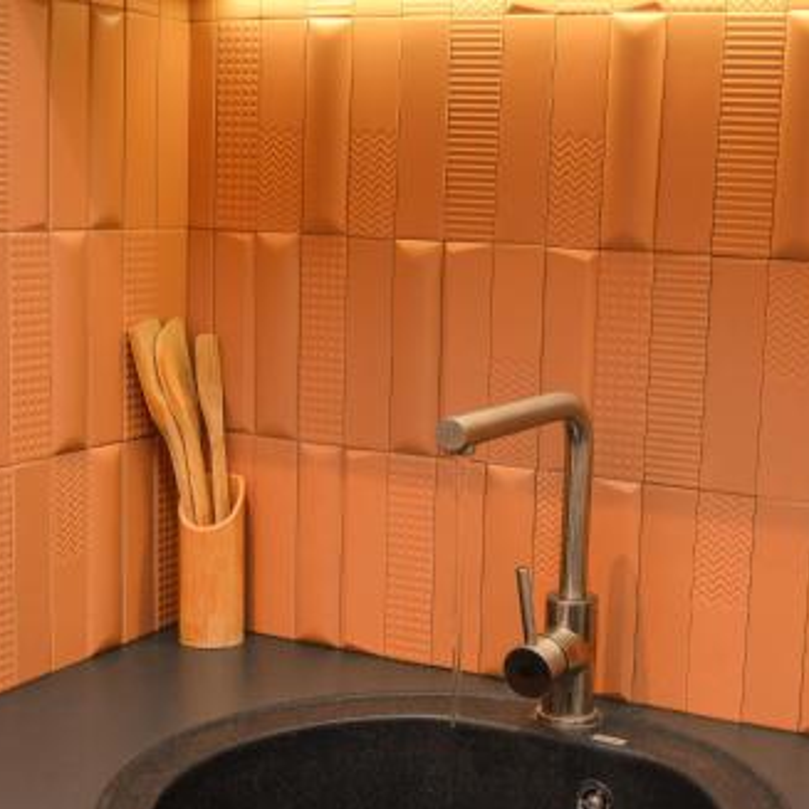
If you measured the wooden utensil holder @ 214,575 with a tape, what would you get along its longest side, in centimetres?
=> 14.7 cm.
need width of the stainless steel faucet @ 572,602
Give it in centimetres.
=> 5.2 cm.
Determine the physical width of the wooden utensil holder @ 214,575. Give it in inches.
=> 2.3 in.
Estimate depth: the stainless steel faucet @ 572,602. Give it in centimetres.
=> 197.1 cm.
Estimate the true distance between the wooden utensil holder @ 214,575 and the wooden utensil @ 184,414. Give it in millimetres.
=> 139 mm.
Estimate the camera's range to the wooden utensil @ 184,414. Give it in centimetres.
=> 213.7 cm.
